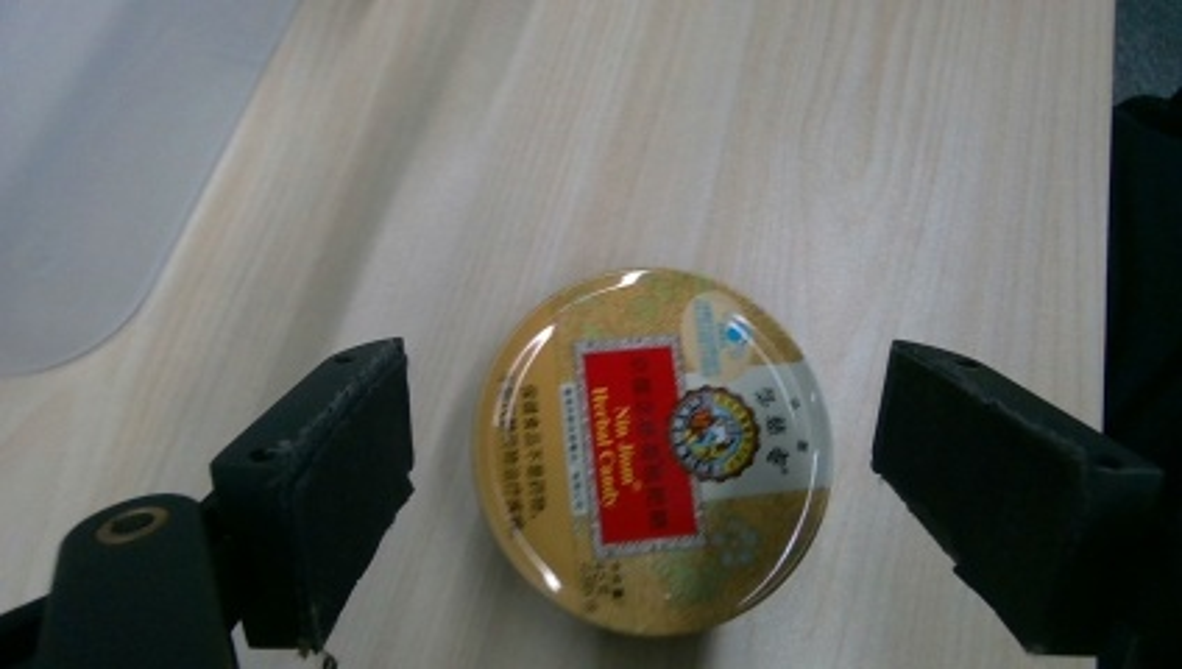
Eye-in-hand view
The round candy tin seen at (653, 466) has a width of 6.9 cm.
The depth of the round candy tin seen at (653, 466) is 11.6 cm.
